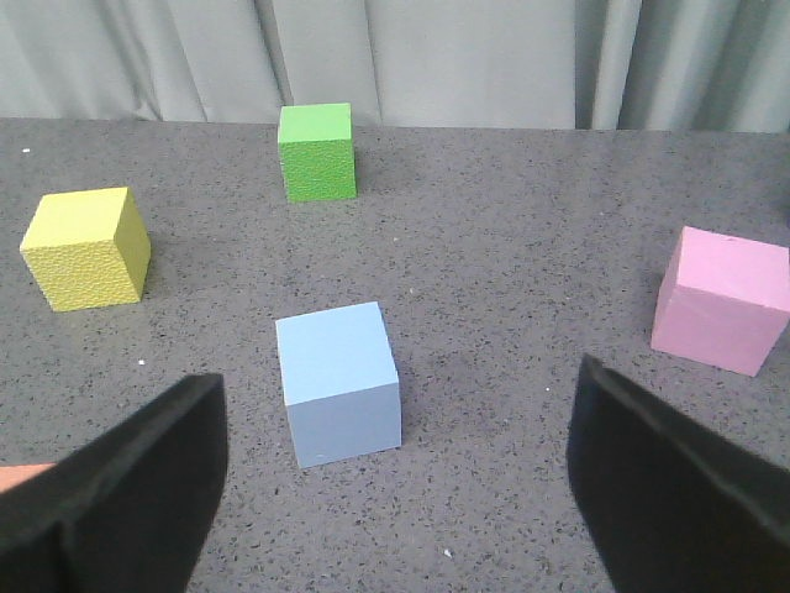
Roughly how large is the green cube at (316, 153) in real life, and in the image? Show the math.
Real size ≈ 8.1 cm
Edge pixels: (313, 106), (319, 199)
Size in the image = sqrt((319 - 313)^2 + (199 - 106)^2) = 93 px
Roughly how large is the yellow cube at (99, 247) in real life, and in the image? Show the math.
Real size ≈ 8.7 cm
Edge pixels: (23, 257), (148, 241)
Size in the image = sqrt((148 - 23)^2 + (257 - 241)^2) = 126 px
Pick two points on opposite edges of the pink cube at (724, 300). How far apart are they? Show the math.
Real size ≈ 8.1 cm
Edge pixels: (712, 363), (738, 238)
Size in the image = sqrt((738 - 712)^2 + (363 - 238)^2) = 128 px
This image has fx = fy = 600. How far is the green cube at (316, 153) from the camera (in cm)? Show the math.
Depth = focal length * real size / size in the image = 600 * 8.1 / 93 = 52.3 cm
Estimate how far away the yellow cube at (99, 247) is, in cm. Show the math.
Depth = focal length * real size / size in the image = 600 * 8.7 / 126 = 41.4 cm
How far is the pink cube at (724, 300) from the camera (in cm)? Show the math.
Depth = focal length * real size / size in the image = 600 * 8.1 / 128 = 38.0 cm
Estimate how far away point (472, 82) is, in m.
0.60
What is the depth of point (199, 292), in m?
0.45
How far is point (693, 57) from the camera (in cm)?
57.5
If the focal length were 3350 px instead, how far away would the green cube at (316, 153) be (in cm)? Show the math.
Depth = focal length * real size / size in the image = 3350 * 8.1 / 93 = 291.8 cm
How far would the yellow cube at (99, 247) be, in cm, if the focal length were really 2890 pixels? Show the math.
Depth = focal length * real size / size in the image = 2890 * 8.7 / 126 = 199.5 cm
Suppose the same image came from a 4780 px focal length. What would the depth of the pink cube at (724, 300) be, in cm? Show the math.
Depth = focal length * real size / size in the image = 4780 * 8.1 / 128 = 302.5 cm
